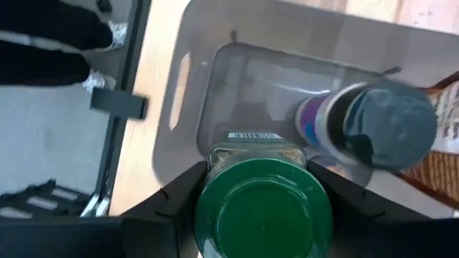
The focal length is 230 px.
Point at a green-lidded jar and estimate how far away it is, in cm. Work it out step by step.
Position in the image: (262, 208)
Edges: (201, 194), (326, 194)
Span in the image = 326 − 201 = 125 px
Physical span ≈ 3.9 cm
Depth = focal length × physical span ÷ span in the image = 230 × 3.9 ÷ 125 = 7.2 cm
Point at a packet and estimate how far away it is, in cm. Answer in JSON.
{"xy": [444, 143], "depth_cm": 12.3}
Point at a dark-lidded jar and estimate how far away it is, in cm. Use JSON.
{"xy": [373, 125], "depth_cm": 10.7}
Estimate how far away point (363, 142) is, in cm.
10.8
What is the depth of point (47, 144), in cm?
112.0
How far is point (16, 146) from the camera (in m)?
1.143
